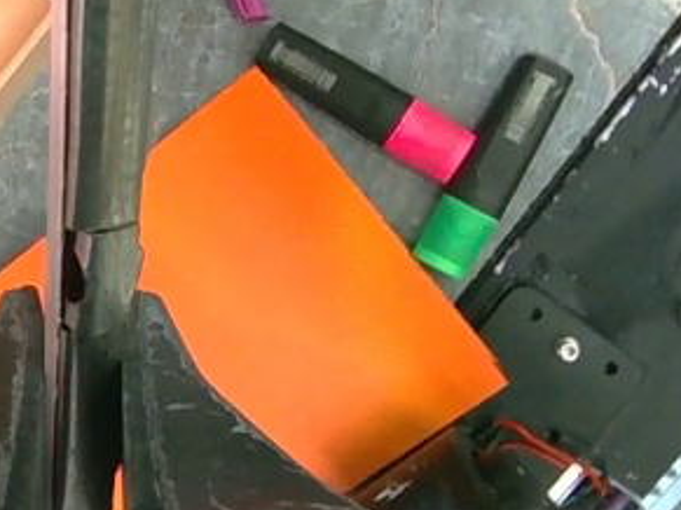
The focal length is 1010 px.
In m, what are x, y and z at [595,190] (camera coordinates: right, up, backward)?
(0.111, 0.030, -0.496)

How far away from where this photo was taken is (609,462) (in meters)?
0.508

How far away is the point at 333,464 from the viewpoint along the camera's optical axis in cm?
46.4

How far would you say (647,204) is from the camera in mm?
496

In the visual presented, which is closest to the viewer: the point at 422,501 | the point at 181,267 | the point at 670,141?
the point at 422,501

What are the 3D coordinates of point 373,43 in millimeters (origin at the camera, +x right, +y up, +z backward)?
(14, 100, -489)

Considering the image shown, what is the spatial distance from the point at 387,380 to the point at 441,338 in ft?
0.097

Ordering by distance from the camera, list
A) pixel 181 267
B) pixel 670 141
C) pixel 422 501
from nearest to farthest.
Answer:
1. pixel 422 501
2. pixel 181 267
3. pixel 670 141

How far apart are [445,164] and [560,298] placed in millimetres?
83

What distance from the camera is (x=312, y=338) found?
459 mm

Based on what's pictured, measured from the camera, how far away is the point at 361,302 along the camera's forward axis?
0.456 m

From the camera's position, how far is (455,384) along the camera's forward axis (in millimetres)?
458

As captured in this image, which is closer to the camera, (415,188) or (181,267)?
(181,267)

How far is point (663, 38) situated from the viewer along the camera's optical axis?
0.493 m

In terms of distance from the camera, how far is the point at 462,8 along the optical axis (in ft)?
1.595

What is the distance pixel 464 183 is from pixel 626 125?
7.6 centimetres

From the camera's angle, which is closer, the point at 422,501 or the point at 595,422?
the point at 422,501

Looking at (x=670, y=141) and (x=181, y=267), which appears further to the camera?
(x=670, y=141)

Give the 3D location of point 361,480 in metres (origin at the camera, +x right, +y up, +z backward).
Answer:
(0.006, -0.098, -0.465)

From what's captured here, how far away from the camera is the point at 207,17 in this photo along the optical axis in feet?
1.600

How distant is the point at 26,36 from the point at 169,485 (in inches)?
16.73

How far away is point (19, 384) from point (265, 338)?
0.361m

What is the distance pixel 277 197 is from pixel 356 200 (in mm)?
34
